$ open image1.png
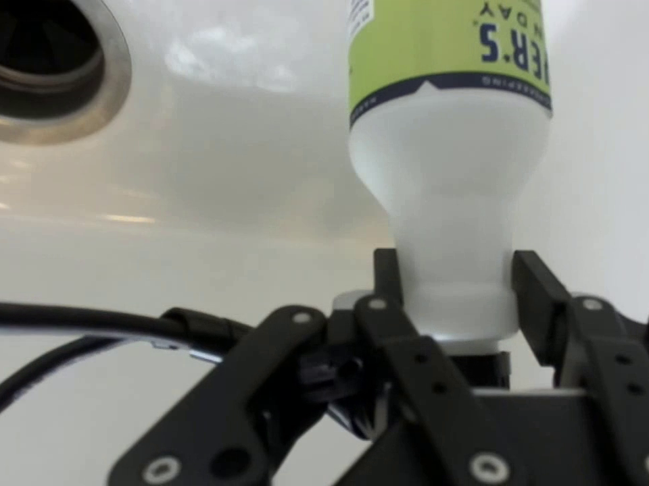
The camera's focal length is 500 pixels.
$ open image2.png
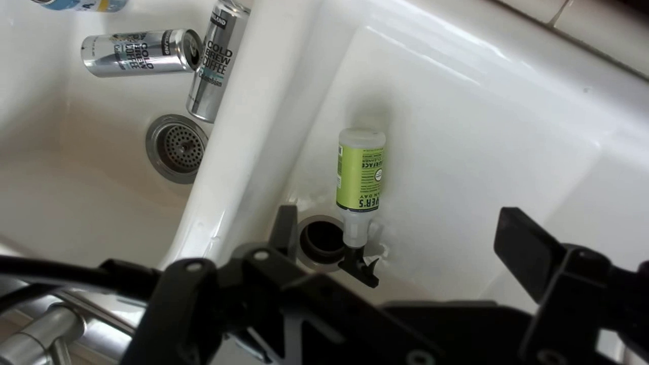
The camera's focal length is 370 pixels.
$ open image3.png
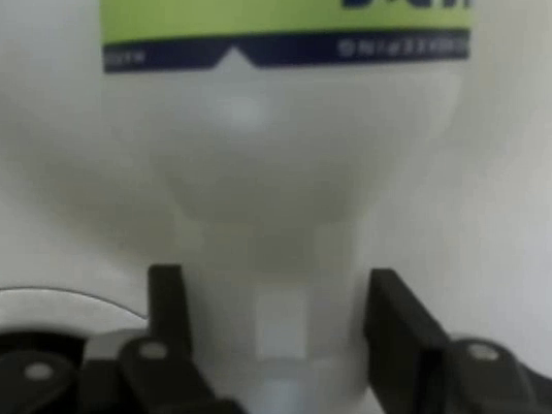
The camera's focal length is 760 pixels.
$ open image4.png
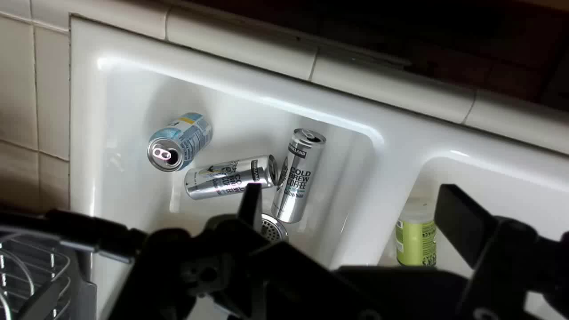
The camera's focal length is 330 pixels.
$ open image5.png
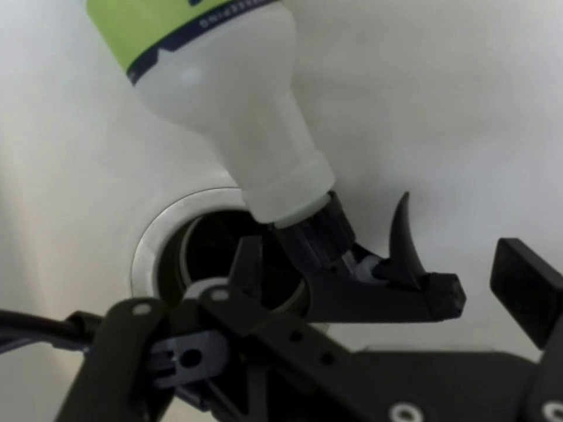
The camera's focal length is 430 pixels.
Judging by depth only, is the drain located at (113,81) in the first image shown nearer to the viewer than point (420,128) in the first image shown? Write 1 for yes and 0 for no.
0
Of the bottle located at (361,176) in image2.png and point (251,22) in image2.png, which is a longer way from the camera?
The bottle located at (361,176) in image2.png, I'd say.
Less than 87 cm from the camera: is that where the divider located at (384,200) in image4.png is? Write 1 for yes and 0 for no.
1
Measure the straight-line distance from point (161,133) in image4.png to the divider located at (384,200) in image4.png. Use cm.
The distance is about 31.3 cm.
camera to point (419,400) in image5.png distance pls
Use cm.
About 7.2 cm from the camera.
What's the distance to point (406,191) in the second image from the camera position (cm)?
The camera is 59.5 cm from point (406,191) in the second image.
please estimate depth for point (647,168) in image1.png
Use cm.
Estimated at 36.9 cm.
